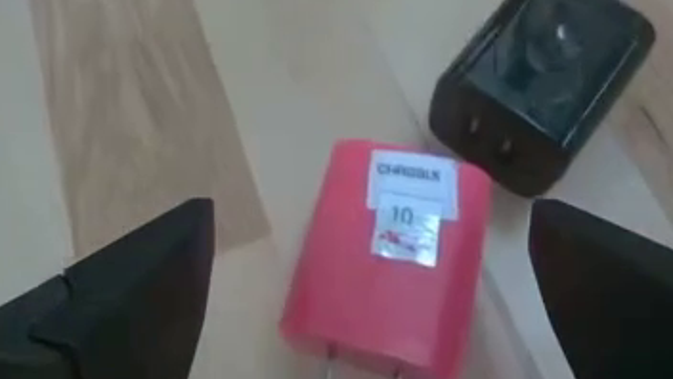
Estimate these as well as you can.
Input: I want to know the distance between the gripper fingertips and the black plastic charger cube located at (532, 83). Reply in plain English.
Output: Distance from the claw tips to the black plastic charger cube located at (532, 83) is estimated at 0.04m.
Input: Depth reading at the red-pink plastic plug-in charger located at (379, 309)? Reply in plain English.
Output: The distance from the camera to the red-pink plastic plug-in charger located at (379, 309) is 0.11m.
Input: My camera shows the red-pink plastic plug-in charger located at (379, 309); should I move up or down in this frame to point straight at it? Reply in plain English.
Output: The gripper, to aim squarely at the red-pink plastic plug-in charger located at (379, 309), must move in the image down.
